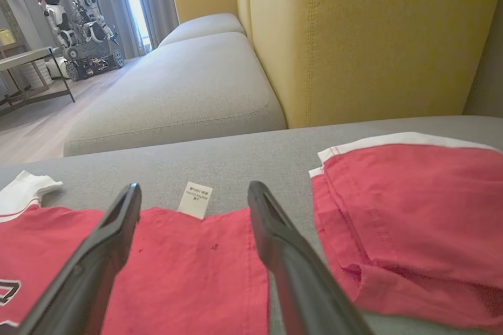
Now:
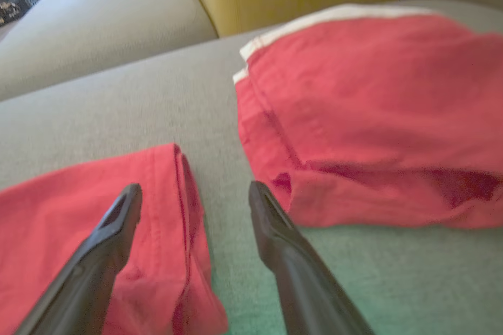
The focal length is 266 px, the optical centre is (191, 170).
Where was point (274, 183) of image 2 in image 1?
[345, 270]
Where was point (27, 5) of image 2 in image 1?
[115, 62]
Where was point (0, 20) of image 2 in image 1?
[90, 71]
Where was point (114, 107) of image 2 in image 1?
[206, 178]
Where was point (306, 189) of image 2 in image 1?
[373, 281]
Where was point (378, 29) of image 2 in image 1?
[438, 159]
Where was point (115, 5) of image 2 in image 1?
[200, 83]
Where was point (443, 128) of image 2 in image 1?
[486, 253]
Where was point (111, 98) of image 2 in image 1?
[204, 170]
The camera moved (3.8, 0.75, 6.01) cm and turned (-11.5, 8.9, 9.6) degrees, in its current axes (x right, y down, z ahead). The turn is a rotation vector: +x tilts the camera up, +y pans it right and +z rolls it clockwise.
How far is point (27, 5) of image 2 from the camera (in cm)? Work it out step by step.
Match in image 1: (115, 62)
Lens distortion: small
Without the rotation = (115, 62) rotated by (11.5, -8.9, -9.6) degrees = (31, 4)
Parallax in x = 31 - 27 = 4 px, too small to triangulate
Estimated depth: about 269.2 cm
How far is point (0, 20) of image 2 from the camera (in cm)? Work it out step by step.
Match in image 1: (90, 71)
Lens distortion: too large to triangulate
Estimated depth: about 262.1 cm
